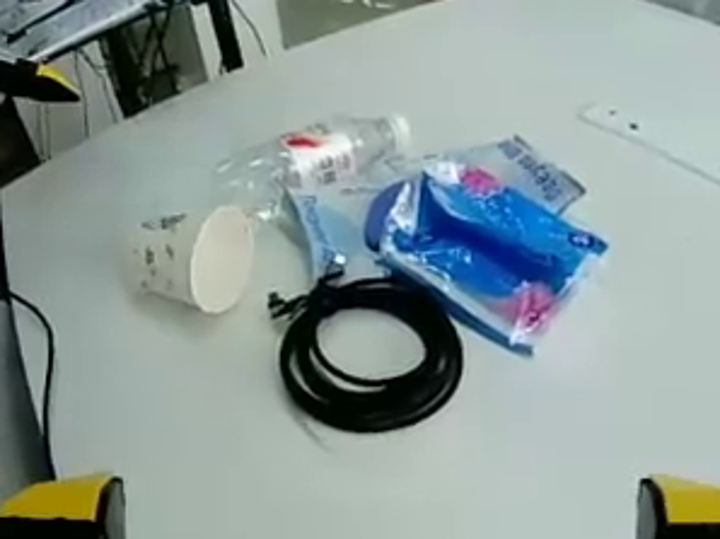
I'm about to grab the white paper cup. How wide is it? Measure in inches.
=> Approx. 2 in
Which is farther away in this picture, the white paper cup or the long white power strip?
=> The long white power strip
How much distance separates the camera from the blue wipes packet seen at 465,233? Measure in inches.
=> Approx. 13 in
